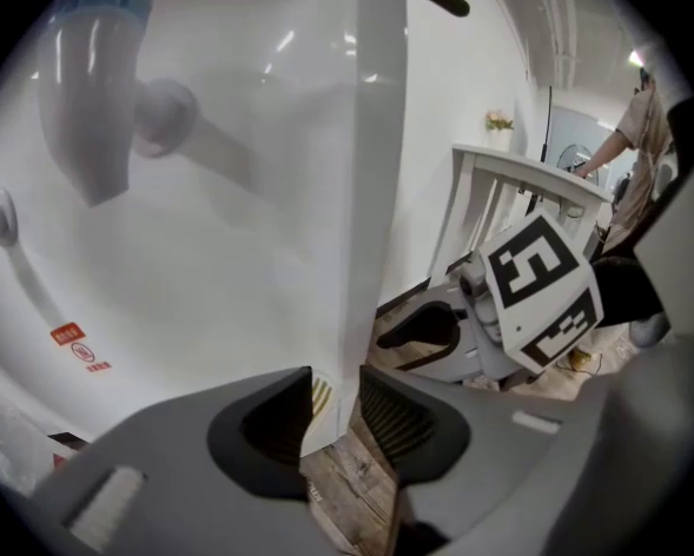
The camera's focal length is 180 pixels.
Please tell me the depth of the spot at (227, 159) as seen from the camera. -> 2.2 in
Please tell me the depth of the spot at (383, 428) as seen from the camera. -> 2.9 in
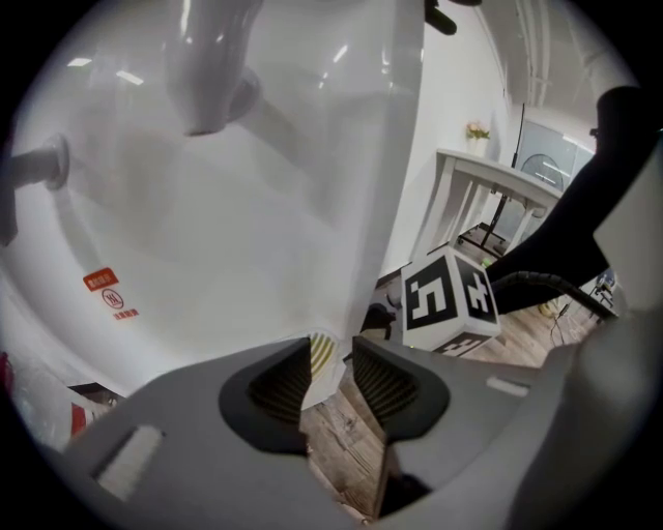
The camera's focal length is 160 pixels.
Please tell me the depth of the yellow-striped sticker at (322, 353) as seen from the camera. -> 6.0 in
Please tell me the depth of the spot at (458, 177) as seen from the camera. -> 31.6 in
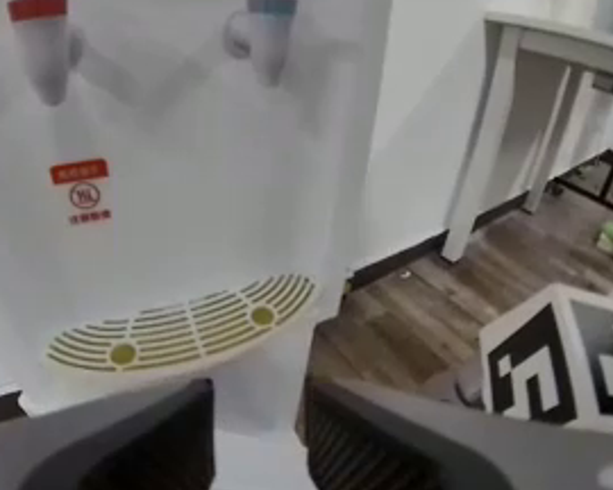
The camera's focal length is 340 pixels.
Please tell me the depth of the spot at (266, 368) as seen from the camera. -> 16.8 in
Please tell me the depth of the spot at (307, 307) as seen from the camera. -> 11.5 in
